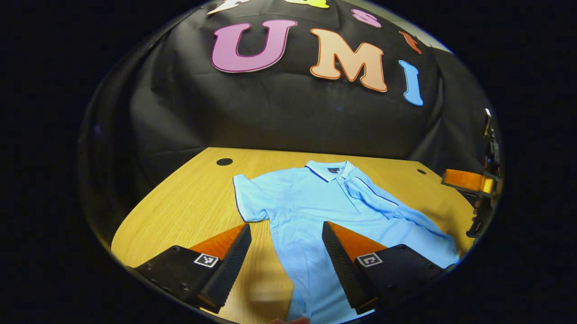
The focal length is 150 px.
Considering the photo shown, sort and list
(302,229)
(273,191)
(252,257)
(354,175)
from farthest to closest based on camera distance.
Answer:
(354,175), (273,191), (302,229), (252,257)

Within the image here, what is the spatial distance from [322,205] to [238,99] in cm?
45.3

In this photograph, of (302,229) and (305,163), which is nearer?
(302,229)

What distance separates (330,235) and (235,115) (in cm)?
49.2

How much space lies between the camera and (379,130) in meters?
0.50

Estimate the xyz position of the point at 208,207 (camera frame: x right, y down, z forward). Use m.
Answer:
(-0.159, 0.096, 0.242)

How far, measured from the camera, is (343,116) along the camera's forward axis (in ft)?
1.56

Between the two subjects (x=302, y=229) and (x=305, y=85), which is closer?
(x=302, y=229)

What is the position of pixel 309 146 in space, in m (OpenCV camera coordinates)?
(0.080, -0.081, 0.533)

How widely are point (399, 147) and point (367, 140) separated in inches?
8.06

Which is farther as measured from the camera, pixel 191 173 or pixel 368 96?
pixel 368 96

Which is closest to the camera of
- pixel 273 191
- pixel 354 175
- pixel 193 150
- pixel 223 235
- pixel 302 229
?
pixel 223 235

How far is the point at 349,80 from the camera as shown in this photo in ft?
1.31

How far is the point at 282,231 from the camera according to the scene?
0.696 feet

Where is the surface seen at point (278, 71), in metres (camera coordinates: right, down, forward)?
(-0.032, -0.352, 0.385)

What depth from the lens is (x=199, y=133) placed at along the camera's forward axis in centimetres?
47.5

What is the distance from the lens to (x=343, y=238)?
102mm

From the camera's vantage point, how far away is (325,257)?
0.537 ft

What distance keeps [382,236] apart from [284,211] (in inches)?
7.66

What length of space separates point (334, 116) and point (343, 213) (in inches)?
15.15

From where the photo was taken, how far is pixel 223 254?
7.6 centimetres

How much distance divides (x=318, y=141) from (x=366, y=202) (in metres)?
0.32

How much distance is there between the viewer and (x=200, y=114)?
1.434 ft
